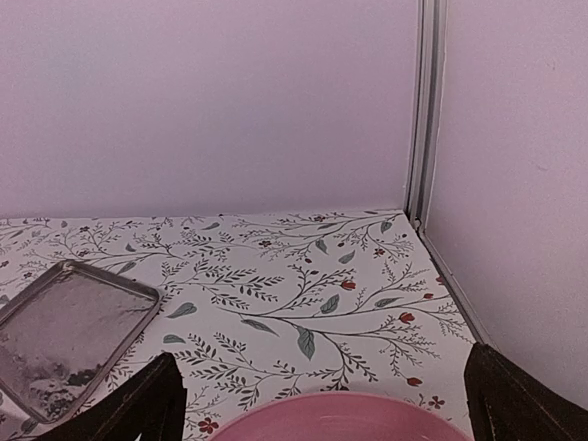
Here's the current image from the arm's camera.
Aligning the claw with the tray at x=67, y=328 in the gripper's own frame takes 263 millimeters left and 147 millimeters down.
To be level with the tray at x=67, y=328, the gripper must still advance 123 millimeters.
